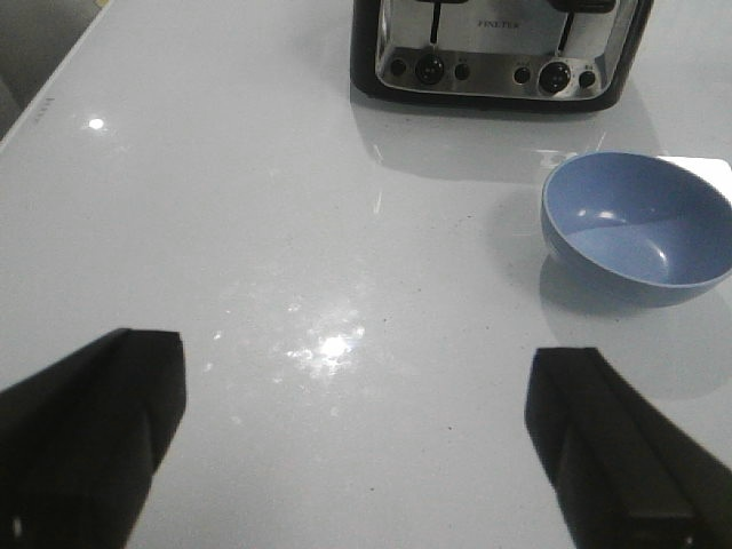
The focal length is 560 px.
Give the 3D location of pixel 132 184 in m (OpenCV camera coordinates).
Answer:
(-0.202, -0.055, 0.484)

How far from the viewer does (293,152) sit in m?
0.520

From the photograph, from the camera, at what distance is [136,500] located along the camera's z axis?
85 mm

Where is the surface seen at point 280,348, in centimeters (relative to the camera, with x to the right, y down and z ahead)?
(-5.8, 6.7, 37.9)

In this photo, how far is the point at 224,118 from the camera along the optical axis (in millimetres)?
552

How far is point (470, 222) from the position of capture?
465mm

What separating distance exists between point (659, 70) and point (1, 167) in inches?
26.49

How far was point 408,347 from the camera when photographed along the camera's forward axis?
0.383 m

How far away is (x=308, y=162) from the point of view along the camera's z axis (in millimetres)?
510

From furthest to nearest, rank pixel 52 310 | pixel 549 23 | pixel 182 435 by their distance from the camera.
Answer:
pixel 549 23 → pixel 52 310 → pixel 182 435

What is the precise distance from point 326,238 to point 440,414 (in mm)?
168

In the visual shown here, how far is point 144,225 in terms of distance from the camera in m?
0.451

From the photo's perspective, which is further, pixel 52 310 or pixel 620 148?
pixel 620 148

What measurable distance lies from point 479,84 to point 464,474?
0.357 metres

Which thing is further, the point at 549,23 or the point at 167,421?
the point at 549,23

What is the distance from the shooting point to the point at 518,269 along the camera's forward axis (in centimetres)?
43.2

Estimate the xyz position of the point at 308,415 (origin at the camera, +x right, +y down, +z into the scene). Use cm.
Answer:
(-3.6, 10.3, 34.7)

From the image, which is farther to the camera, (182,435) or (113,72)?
(113,72)

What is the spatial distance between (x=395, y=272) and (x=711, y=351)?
0.735ft

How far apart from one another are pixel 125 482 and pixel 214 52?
2.051 ft

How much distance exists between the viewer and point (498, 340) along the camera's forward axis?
388 mm

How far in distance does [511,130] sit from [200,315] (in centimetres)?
34.2

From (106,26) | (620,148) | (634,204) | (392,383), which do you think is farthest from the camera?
(106,26)
